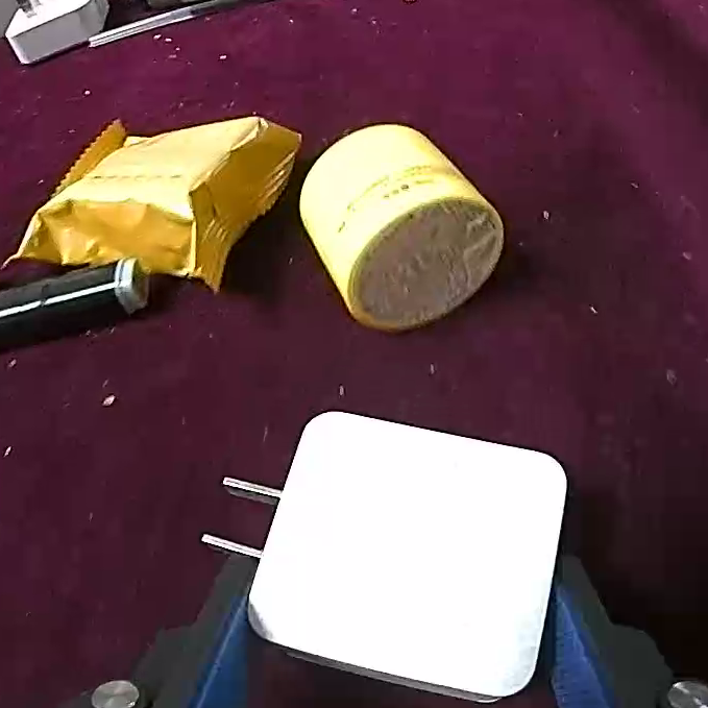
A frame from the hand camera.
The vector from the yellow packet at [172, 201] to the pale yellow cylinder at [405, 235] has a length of 0.061 metres.
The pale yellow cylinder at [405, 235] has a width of 0.036 metres.
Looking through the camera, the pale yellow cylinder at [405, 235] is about 0.131 metres away.
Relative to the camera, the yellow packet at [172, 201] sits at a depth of 0.146 metres.
